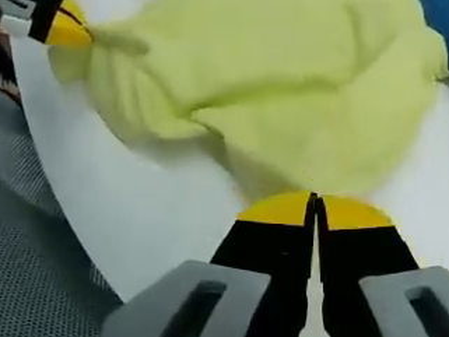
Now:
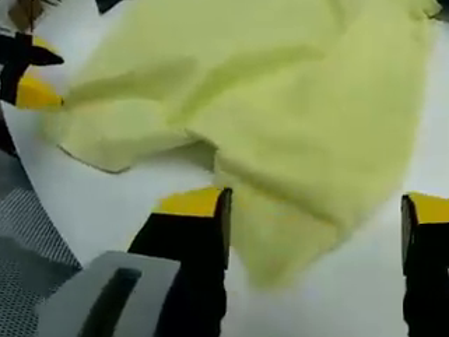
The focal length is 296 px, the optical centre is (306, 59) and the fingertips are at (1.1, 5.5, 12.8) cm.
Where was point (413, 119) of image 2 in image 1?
[399, 174]
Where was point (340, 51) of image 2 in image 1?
[352, 91]
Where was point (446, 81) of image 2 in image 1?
[436, 144]
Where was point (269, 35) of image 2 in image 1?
[290, 58]
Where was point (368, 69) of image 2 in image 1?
[372, 116]
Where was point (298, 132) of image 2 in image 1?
[298, 158]
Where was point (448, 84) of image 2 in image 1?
[436, 147]
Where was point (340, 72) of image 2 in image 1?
[347, 112]
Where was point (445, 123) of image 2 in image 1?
[424, 182]
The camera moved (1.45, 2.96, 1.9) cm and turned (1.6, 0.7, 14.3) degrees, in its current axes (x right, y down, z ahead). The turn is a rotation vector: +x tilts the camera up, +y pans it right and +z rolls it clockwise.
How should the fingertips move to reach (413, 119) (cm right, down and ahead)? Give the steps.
Match in image 1: (399, 174)
Lens distortion: too large to triangulate
Depth by eye ≈ 16.9 cm
Right of the camera ≈ 6.5 cm
Down from the camera ≈ 3.6 cm
Offset = (right, down, depth) − fingertips = (6.5, 3.6, 16.9) − (1.1, 5.5, 12.8) = (5.4, -1.9, 4.1) cm
Between the fingers? no
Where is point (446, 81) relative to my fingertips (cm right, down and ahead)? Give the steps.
Match in image 1: (436, 144)
Lens distortion: too large to triangulate
Depth by eye ≈ 18.4 cm
Right of the camera ≈ 9.5 cm
Down from the camera ≈ 1.5 cm
Offset = (right, down, depth) − fingertips = (9.5, 1.5, 18.4) − (1.1, 5.5, 12.8) = (8.4, -4.0, 5.6) cm
Between the fingers? no
